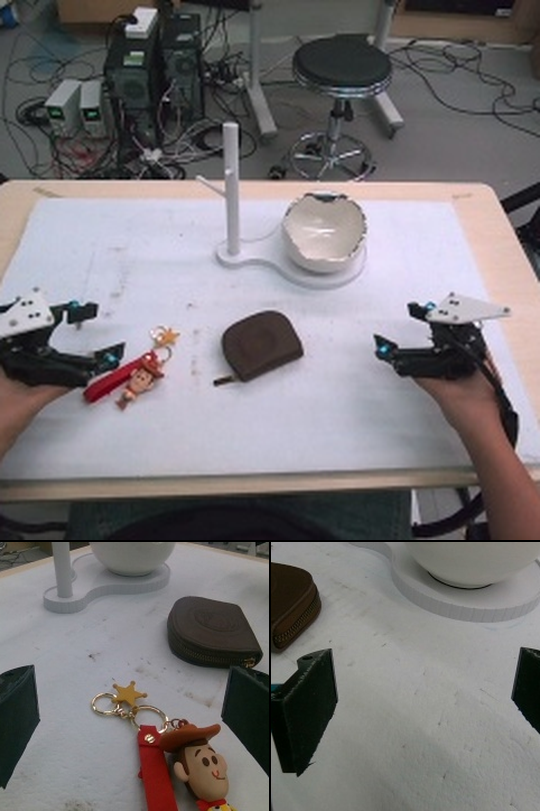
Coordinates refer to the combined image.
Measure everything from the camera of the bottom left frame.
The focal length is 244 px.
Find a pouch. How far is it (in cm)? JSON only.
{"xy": [212, 628], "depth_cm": 24.9}
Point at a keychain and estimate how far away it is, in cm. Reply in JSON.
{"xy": [163, 748], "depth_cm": 16.1}
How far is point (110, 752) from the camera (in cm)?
17.0
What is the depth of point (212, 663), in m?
0.237
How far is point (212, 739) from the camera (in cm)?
18.1
